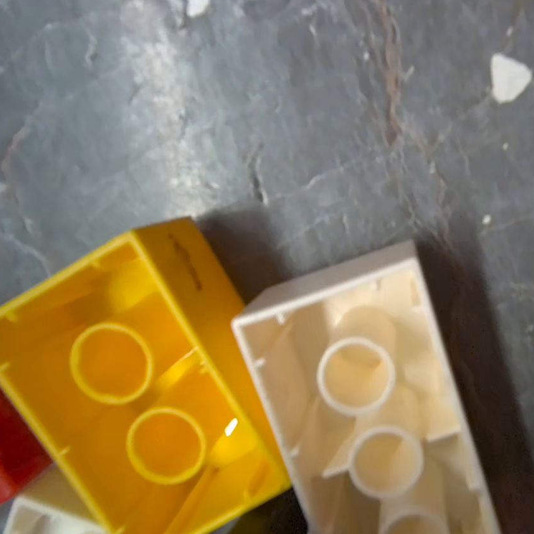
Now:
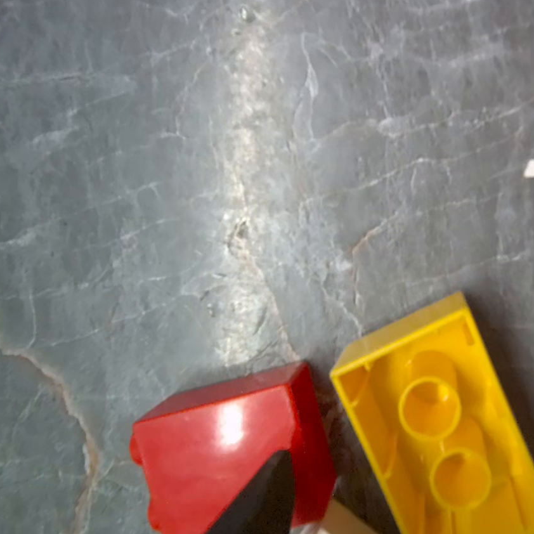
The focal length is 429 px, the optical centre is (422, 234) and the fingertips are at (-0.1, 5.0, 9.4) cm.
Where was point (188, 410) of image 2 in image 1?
out of view
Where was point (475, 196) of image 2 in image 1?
[134, 57]
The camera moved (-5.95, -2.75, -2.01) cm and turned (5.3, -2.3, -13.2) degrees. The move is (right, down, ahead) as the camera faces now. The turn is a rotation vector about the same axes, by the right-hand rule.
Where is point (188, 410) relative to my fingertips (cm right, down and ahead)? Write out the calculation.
Match in image 1: out of view, so can't triangulate
Depth by eye ≈ 9.9 cm
Right of the camera ≈ -5.4 cm
Down from the camera ≈ 3.8 cm
From the fingertips = (right, down, depth) − fingertips = (-5.4, 3.8, 9.9) − (-0.1, 5.0, 9.4) = (-5.3, -1.2, 0.5) cm
Between the fingers? no
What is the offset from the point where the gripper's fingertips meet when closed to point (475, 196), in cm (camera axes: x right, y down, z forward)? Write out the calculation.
Match in image 1: (134, 57)
Lens distortion: small
Corrected for the turn = (134, 57) rotated by (-5.3, 2.3, 13.2) degrees = (209, 50)
Parallax in x = 209 − 475 = -266 px
Pixels from centre = 209 − 422 = -213 px
Depth = (focal length × move right − pixels from centre × move ahead) / parallax = (429 × (-5.95) − (-213) × (-2.01)) / (-266) = (-2552.55 − 428.13) / (-266) = -2980.68 / (-266) = 11.2 cm
Right of the camera = (x − centre x) × depth / focal length = (475 − 422) × 11.2 / 429 = 1.4 cm
Down from the camera = (y − centre y) × depth / focal length = (196 − 234) × 11.2 / 429 = -1.0 cm
From the fingertips = (right, down, depth) − fingertips = (1.4, -1.0, 11.2) − (-0.1, 5.0, 9.4) = (1.5, -6.0, 1.8) cm
Between the fingers? no
